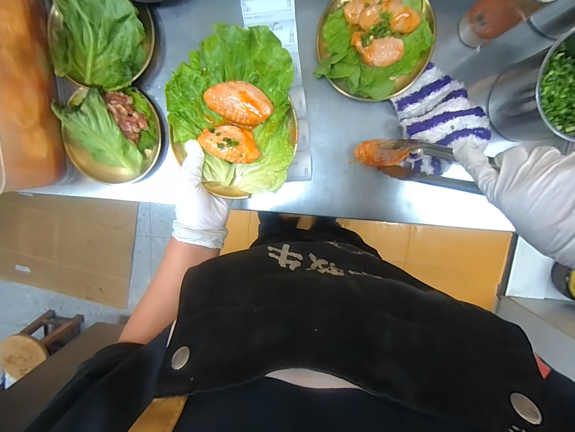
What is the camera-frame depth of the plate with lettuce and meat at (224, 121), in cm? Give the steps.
Edges: (233, 25), (234, 198)
Real size parallel to the image plane ≈ 21.6 cm
Size in the image = √((234 - 233)² + (198 - 25)²) = 173 px
Focal length ≈ 250 px
Distance from the camera = focal length · real size / size in the image = 250 · 21.6 / 173 = 31.2 cm
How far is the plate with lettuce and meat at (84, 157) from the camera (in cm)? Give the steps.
Edges: (62, 136), (162, 136)
Real size parallel to the image plane ≈ 16.0 cm
Size in the image = 162 - 62 = 100 px
Distance from the camera = focal length · real size / size in the image = 250 · 16.0 / 100 = 40.0 cm
